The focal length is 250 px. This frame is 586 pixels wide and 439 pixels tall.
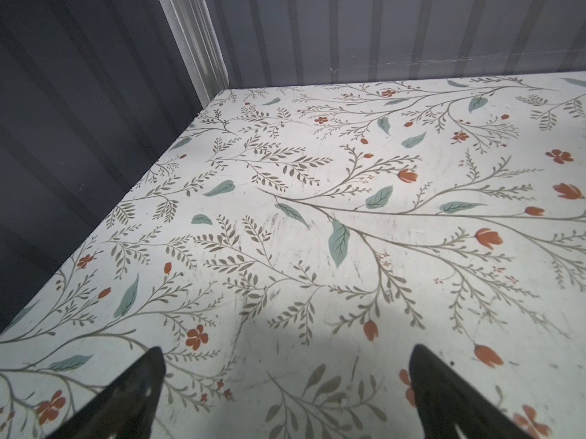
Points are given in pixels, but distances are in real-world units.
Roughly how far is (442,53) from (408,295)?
0.34 m

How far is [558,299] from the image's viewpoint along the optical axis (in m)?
0.14

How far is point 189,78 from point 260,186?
269 mm

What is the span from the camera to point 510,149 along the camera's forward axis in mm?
218

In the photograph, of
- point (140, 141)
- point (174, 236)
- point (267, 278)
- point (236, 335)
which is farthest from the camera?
point (140, 141)

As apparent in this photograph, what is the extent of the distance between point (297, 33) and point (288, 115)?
14.1cm

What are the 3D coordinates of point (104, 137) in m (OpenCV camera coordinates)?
(-0.215, -0.087, 0.274)

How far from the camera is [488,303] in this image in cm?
14.4

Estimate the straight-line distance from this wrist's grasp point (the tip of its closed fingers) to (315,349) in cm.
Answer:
5.4

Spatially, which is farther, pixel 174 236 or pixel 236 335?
pixel 174 236

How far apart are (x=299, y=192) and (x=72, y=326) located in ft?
0.65

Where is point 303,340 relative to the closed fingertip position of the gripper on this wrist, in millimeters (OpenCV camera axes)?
(10, 16, 52)

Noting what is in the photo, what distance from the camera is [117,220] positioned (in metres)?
0.24

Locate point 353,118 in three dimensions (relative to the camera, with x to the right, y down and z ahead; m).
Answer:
(0.070, -0.110, 0.288)

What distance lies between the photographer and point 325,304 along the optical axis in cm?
15.8

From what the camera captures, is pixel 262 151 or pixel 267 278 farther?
pixel 262 151

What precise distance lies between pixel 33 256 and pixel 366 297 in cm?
29.9

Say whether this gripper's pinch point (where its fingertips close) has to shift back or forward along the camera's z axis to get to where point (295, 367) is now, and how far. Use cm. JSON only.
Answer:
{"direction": "forward", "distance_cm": 4.4}

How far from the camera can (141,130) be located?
0.32m

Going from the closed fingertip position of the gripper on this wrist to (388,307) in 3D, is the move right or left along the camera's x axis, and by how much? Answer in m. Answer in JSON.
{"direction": "right", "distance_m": 0.061}

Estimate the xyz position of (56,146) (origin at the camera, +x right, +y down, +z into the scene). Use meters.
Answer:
(-0.230, -0.067, 0.232)

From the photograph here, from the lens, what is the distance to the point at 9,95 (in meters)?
0.20

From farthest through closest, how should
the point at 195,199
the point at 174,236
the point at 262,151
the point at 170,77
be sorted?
the point at 170,77 > the point at 262,151 > the point at 195,199 > the point at 174,236

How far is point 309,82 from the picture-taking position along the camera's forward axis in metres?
0.41

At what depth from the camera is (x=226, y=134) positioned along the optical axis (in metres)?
0.31

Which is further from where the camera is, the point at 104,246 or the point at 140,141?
the point at 140,141

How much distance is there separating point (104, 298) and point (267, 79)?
38.3cm
